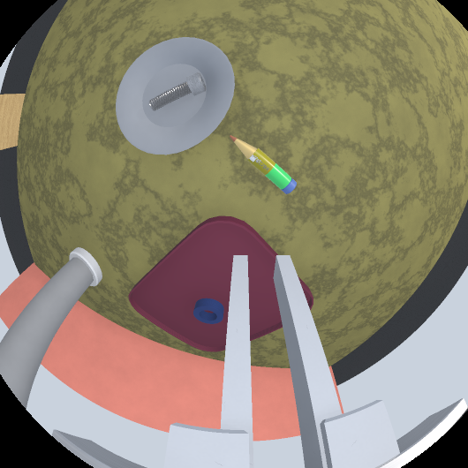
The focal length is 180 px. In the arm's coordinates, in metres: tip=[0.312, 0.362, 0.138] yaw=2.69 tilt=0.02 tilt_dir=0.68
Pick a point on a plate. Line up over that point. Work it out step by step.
Plate: pixel (182, 113)
Spot straight below the gripper: (253, 197)
Error right in the image ≈ -0.084 m
Error up in the image ≈ 0.105 m
Image right, in the arm's axes = (cos(yaw), sin(yaw)) = (cos(2.69), sin(2.69)) = (-0.900, 0.436)
Image up, in the arm's axes = (-sin(yaw), cos(yaw)) = (-0.436, -0.900)
Move = error right × image right + error up × image up = -0.084 × (-0.900, 0.436) + 0.105 × (-0.436, -0.900) = (0.030, -0.131) m
New position = tip + move = (0.312, 0.362) + (0.030, -0.131) = (0.342, 0.231) m
Length of the move = √(0.030² + (-0.131)²) = 0.134 m
Lined up before the move (within 0.02 m)? 0.134 ≥ 0.02, so no
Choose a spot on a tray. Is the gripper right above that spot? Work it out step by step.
Tray: pixel (212, 281)
Spot straight below the gripper: (253, 197)
Error right in the image ≈ -0.059 m
Error up in the image ≈ -0.135 m
Image right, in the arm's axes = (cos(yaw), sin(yaw)) = (cos(2.69), sin(2.69)) = (-0.900, 0.436)
Image up, in the arm's axes = (-sin(yaw), cos(yaw)) = (-0.436, -0.900)
Move = error right × image right + error up × image up = -0.059 × (-0.900, 0.436) + (-0.135) × (-0.436, -0.900) = (0.112, 0.096) m
New position = tip + move = (0.312, 0.362) + (0.112, 0.096) = (0.424, 0.458) m
Length of the move = √(0.112² + 0.096²) = 0.148 m
Lined up (within 0.02 m)? 0.148 ≥ 0.02, so no
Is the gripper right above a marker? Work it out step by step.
Marker: pixel (266, 166)
Spot straight below the gripper: (253, 197)
Error right in the image ≈ 0.012 m
Error up in the image ≈ 0.041 m
Image right, in the arm's axes = (cos(yaw), sin(yaw)) = (cos(2.69), sin(2.69)) = (-0.900, 0.436)
Image up, in the arm's axes = (-sin(yaw), cos(yaw)) = (-0.436, -0.900)
Move = error right × image right + error up × image up = 0.012 × (-0.900, 0.436) + 0.041 × (-0.436, -0.900) = (-0.029, -0.032) m
New position = tip + move = (0.312, 0.362) + (-0.029, -0.032) = (0.283, 0.330) m
Length of the move = √((-0.029)² + (-0.032)²) = 0.043 m
Lined up (within 0.02 m)? 0.043 ≥ 0.02, so no
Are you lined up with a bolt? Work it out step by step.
Bolt: pixel (179, 91)
Spot straight below the gripper: (253, 197)
Error right in the image ≈ -0.082 m
Error up in the image ≈ 0.127 m
Image right, in the arm's axes = (cos(yaw), sin(yaw)) = (cos(2.69), sin(2.69)) = (-0.900, 0.436)
Image up, in the arm's axes = (-sin(yaw), cos(yaw)) = (-0.436, -0.900)
Move = error right × image right + error up × image up = -0.082 × (-0.900, 0.436) + 0.127 × (-0.436, -0.900) = (0.018, -0.150) m
New position = tip + move = (0.312, 0.362) + (0.018, -0.150) = (0.330, 0.212) m
Length of the move = √(0.018² + (-0.150)²) = 0.151 m
Lined up (within 0.02 m)? 0.151 ≥ 0.02, so no
